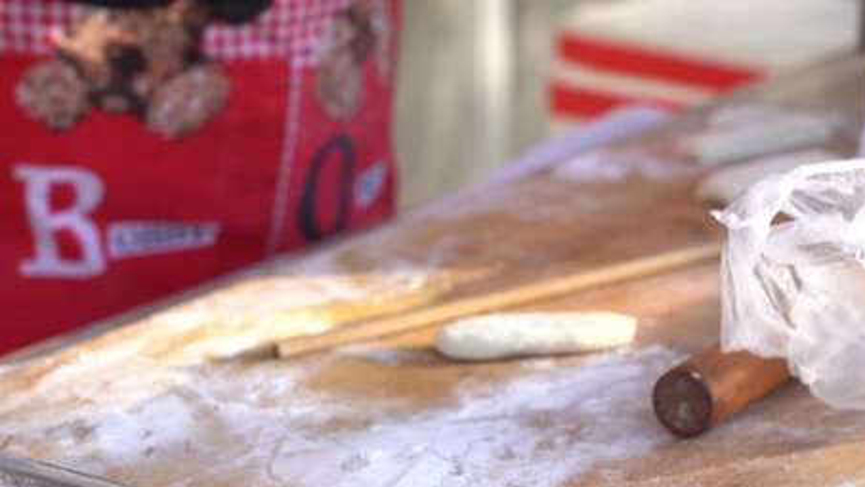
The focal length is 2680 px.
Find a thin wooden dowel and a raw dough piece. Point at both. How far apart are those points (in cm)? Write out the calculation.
Thin wooden dowel: at (497, 300), depth: about 179.8 cm
Raw dough piece: at (533, 335), depth: about 171.3 cm
Difference in the image plane: about 3.2 cm
Depth difference = 179.8 - 171.3 = 8.5 cm
Straight-line distance = sqrt(difference in the image plane^2 + depth difference^2) = sqrt(3.2^2 + 8.5^2) = 9.1 cm
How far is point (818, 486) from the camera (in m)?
1.546
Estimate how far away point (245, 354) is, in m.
1.734
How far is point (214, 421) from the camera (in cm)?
164.0
